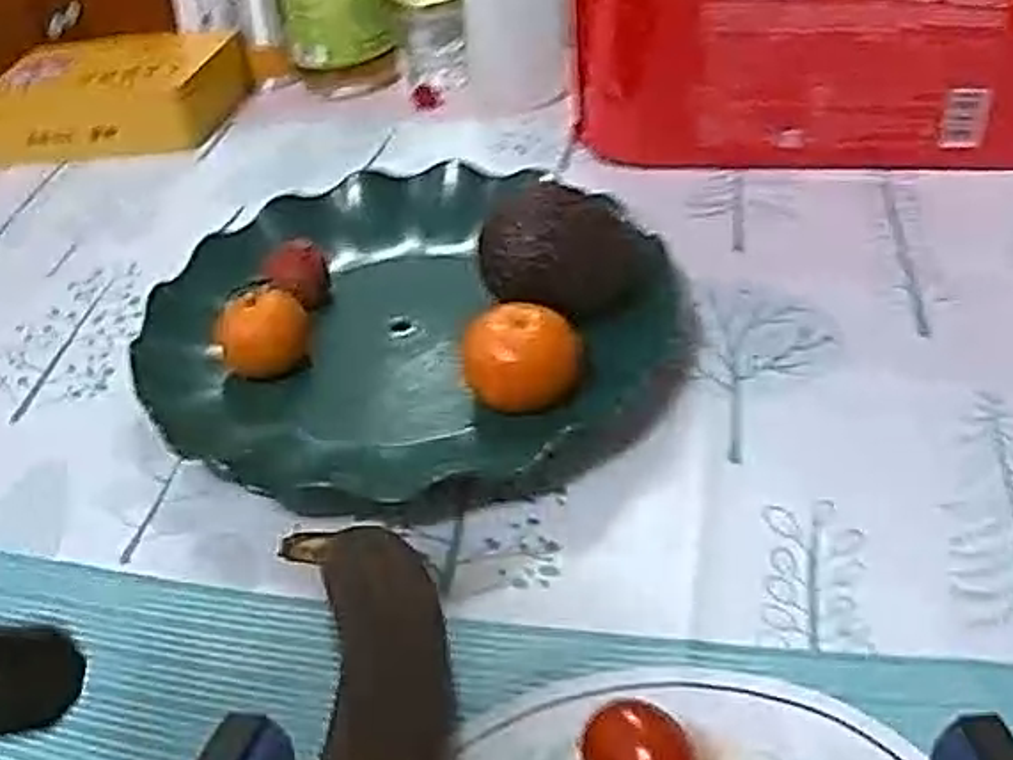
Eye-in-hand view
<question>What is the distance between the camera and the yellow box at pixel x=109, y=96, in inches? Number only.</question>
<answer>24.5</answer>
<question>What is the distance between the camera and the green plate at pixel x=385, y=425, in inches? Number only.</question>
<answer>17.1</answer>
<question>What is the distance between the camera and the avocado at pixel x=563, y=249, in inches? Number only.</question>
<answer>17.8</answer>
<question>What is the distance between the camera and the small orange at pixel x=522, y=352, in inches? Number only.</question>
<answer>16.5</answer>
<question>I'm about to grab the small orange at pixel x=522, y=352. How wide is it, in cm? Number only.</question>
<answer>4.7</answer>
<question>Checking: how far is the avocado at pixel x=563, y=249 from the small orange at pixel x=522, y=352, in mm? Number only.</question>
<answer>58</answer>
